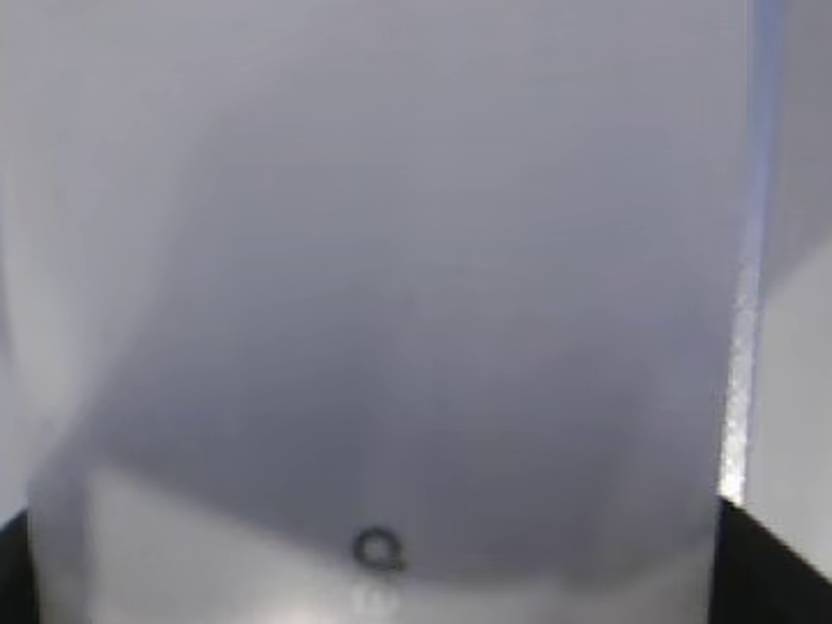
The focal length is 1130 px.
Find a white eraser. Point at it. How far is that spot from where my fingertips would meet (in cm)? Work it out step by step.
Where the fingertips would meet: pixel (372, 563), depth ~ 12.1 cm
White eraser: pixel (367, 346), depth ~ 9.2 cm
Forward = object depth - fingertip depth = 9.2 - 12.1 = -2.9 cm
Right of the fingertips ~ 0.0 cm
Down from the fingertips ~ -2.4 cm
Distance = sqrt(forward**2 + right**2 + down**2) = sqrt((-2.9)**2 + 0.0**2 + (-2.4)**2) = 3.8 cm
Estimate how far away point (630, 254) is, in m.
0.091
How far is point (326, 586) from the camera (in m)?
0.098
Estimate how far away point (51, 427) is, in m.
0.094
